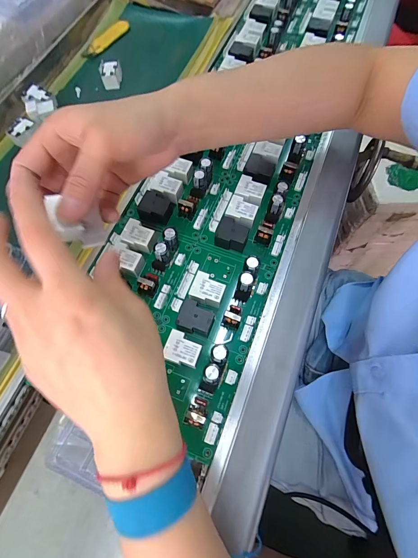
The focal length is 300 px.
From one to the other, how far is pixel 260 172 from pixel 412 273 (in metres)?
0.18

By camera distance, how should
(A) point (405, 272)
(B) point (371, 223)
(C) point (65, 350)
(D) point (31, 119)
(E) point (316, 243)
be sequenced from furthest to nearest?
(B) point (371, 223) → (D) point (31, 119) → (E) point (316, 243) → (A) point (405, 272) → (C) point (65, 350)

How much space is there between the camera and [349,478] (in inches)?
14.23

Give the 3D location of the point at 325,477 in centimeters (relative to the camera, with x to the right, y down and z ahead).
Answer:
(14.7, 24.9, 37.2)

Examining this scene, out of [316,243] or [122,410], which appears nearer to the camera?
[122,410]

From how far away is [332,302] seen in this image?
1.444 feet

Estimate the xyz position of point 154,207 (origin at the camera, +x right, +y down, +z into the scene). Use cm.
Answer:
(-5.8, -7.7, 31.8)

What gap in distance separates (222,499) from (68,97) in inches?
19.69

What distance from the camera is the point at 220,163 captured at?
1.196ft

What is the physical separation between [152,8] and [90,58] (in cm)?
14.3

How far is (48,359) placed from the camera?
15.4 centimetres

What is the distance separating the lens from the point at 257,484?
0.772ft

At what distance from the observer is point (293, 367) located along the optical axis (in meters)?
0.27

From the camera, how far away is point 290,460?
383 millimetres

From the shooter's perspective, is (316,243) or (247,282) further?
(316,243)

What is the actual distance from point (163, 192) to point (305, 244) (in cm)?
16.5

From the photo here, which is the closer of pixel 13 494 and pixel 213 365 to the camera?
pixel 213 365

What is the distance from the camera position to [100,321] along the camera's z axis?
6.01 inches

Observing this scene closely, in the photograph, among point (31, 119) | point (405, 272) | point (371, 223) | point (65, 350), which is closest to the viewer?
point (65, 350)

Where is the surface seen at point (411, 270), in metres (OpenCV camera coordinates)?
(0.168, -0.007, 0.247)

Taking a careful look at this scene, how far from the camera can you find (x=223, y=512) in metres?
0.23

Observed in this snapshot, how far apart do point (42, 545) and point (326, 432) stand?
33.9cm

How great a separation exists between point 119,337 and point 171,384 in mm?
135
